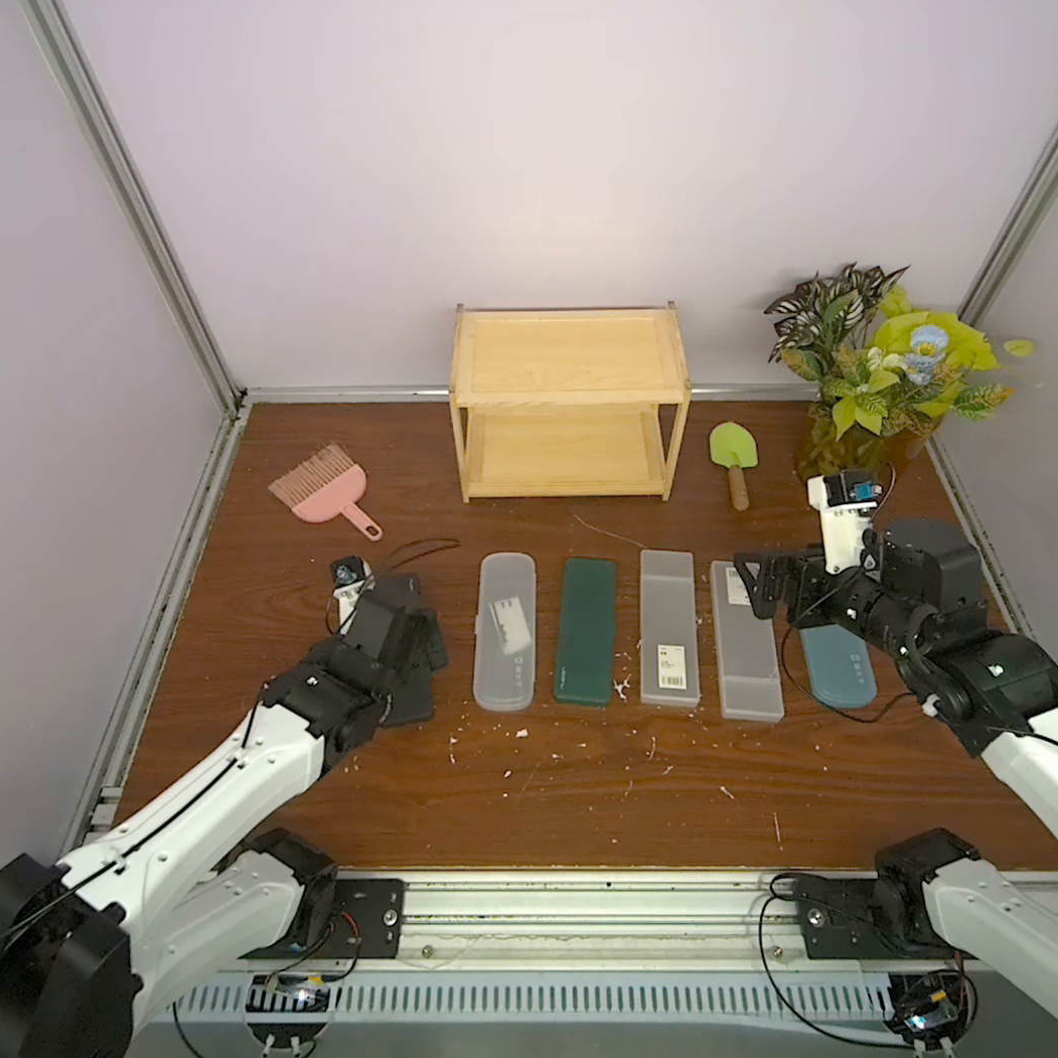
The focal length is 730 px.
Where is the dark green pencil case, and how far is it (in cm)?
(585, 665), 90.4 cm
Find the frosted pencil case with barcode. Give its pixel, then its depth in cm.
(667, 578), 98.8 cm
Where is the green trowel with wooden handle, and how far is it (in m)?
(733, 447), 1.157 m
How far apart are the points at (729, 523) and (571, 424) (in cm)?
29.0
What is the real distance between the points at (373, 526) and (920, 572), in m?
0.734
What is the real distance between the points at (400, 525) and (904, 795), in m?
0.726
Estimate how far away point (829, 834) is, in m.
0.807
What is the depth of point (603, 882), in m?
0.781
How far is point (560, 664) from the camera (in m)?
0.908
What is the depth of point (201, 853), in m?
0.474
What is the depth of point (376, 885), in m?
0.769
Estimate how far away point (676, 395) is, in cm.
93.7
